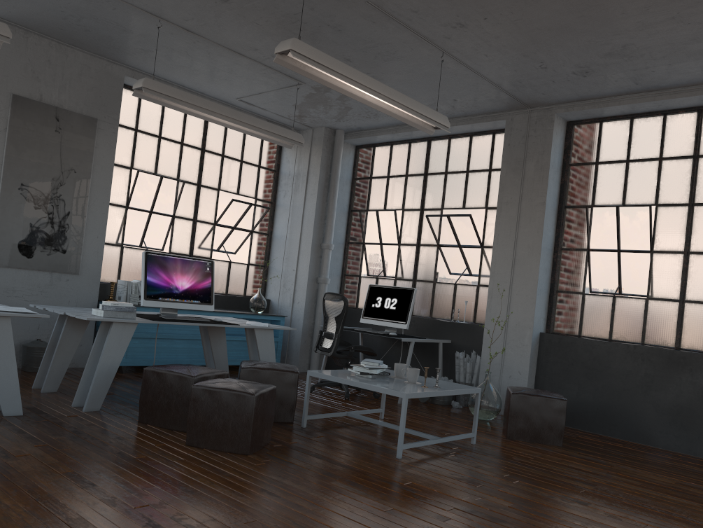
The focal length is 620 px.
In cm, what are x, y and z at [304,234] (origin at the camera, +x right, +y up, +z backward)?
(-63, 39, -830)

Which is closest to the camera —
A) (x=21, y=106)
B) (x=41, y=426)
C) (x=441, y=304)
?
(x=41, y=426)

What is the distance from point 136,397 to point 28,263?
1.93m

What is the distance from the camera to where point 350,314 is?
8269 millimetres

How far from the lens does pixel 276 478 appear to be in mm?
3421

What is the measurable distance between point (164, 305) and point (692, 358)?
4.68 m

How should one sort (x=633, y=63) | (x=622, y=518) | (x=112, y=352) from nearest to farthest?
(x=622, y=518)
(x=112, y=352)
(x=633, y=63)

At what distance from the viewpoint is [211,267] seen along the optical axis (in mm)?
5784

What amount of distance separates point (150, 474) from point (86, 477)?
1.04ft

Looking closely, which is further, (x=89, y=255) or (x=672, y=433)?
(x=89, y=255)

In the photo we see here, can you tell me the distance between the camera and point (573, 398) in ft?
20.2

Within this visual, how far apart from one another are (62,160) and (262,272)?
3146 millimetres

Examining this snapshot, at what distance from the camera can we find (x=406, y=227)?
316 inches

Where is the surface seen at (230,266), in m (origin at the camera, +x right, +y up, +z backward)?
(-1.61, -0.03, -8.27)

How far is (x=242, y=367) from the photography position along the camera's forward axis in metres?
4.85

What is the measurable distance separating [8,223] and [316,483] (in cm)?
430

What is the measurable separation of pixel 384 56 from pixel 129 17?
7.41ft

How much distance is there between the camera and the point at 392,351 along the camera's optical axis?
7.71m

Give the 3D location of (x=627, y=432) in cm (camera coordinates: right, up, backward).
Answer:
(258, -158, -577)

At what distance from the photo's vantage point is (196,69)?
6.61m

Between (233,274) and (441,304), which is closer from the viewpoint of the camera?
(441,304)

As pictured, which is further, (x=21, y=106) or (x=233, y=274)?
(x=233, y=274)

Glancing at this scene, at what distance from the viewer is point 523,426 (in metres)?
5.21
